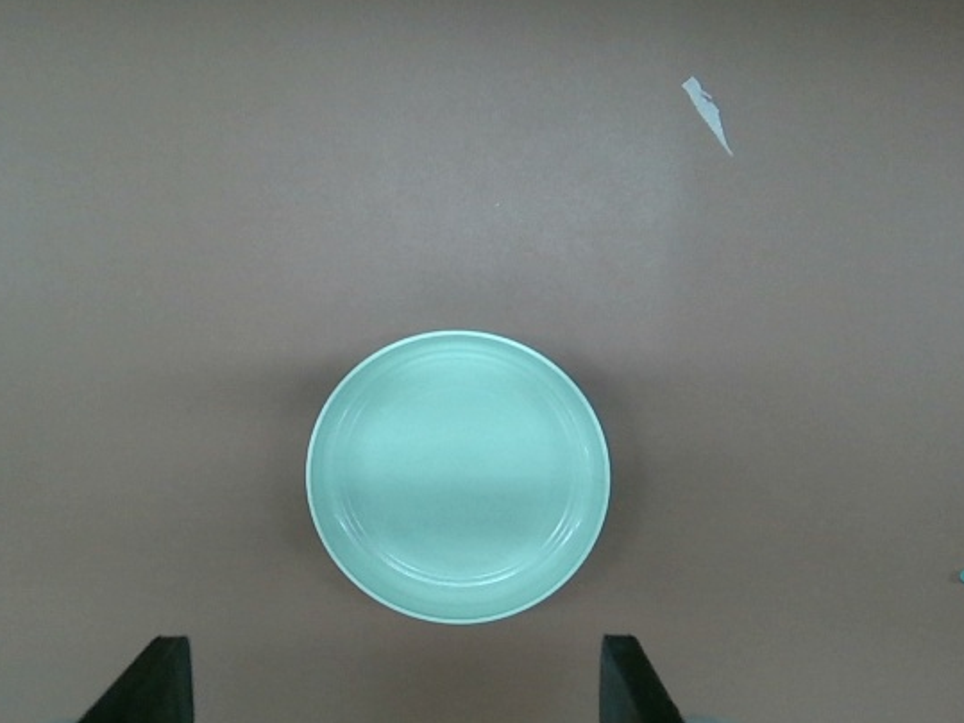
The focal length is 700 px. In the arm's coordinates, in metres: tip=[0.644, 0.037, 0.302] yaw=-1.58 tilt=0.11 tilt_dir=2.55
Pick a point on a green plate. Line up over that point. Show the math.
Green plate: pixel (458, 475)
Where the gripper would land: (455, 398)
Gap right in the picture ≈ 0.001 m
Gap up in the picture ≈ -0.054 m
Picture right, in the arm's axes = (cos(yaw), sin(yaw)) = (cos(-1.58), sin(-1.58)) = (-0.009, -1.000)
Picture up, in the arm's axes = (-sin(yaw), cos(yaw)) = (1.000, -0.009)
Move = gap right × picture right + gap up × picture up = 0.001 × (-0.009, -1.000) + (-0.054) × (1.000, -0.009) = (-0.054, -0.001) m
New position = tip + move = (0.644, 0.037) + (-0.054, -0.001) = (0.590, 0.036) m
Distance to move = √((-0.054)² + (-0.001)²) = 0.054 m
Lined up before the move (within 0.02 m)? 0.054 ≥ 0.02, so no
